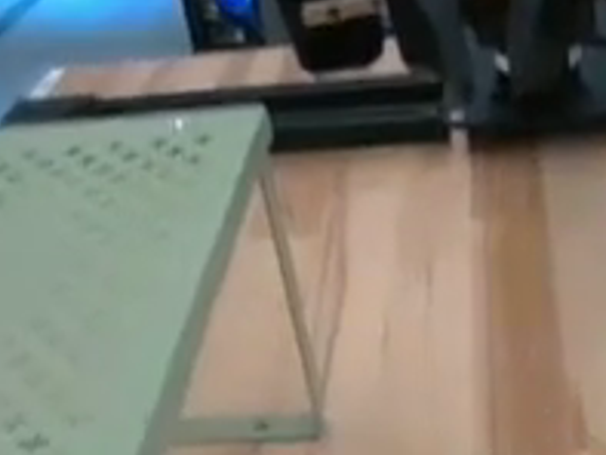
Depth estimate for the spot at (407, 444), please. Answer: 43.1 centimetres
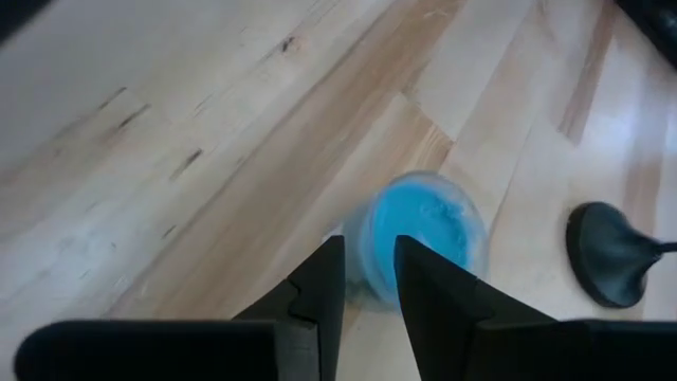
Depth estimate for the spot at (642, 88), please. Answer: 32.0 centimetres
